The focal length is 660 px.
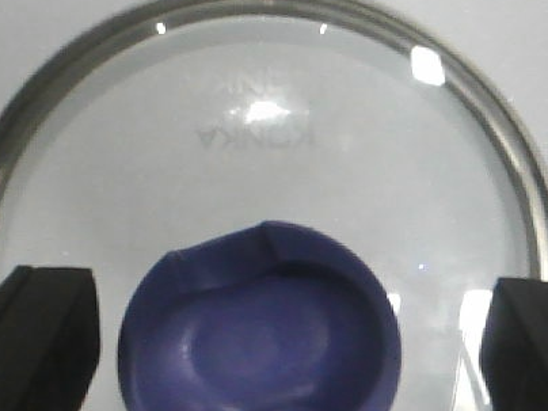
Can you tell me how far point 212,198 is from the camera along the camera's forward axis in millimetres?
198

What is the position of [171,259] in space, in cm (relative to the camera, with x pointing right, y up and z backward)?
(-2.2, -1.1, -14.1)

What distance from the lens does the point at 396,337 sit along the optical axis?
145 millimetres

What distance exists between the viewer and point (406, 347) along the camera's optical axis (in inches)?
8.02

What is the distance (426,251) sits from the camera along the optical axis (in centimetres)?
19.9

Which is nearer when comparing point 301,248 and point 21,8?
point 301,248

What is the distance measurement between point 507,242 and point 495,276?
1.1 cm

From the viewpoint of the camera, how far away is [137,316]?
0.14 m

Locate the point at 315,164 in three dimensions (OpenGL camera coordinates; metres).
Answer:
(0.012, 0.012, -0.196)

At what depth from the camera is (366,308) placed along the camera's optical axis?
0.14 metres

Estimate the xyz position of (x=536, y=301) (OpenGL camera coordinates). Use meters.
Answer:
(0.039, -0.014, -0.100)

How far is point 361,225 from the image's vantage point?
0.20 meters

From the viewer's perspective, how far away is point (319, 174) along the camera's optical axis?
7.74 inches

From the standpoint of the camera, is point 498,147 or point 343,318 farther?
point 498,147

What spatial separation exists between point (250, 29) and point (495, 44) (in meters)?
0.07

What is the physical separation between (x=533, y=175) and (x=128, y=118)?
119 millimetres

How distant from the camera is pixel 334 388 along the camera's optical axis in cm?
15.0

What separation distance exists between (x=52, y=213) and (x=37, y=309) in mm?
110

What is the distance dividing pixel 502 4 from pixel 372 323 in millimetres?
104

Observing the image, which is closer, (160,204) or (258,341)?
(258,341)
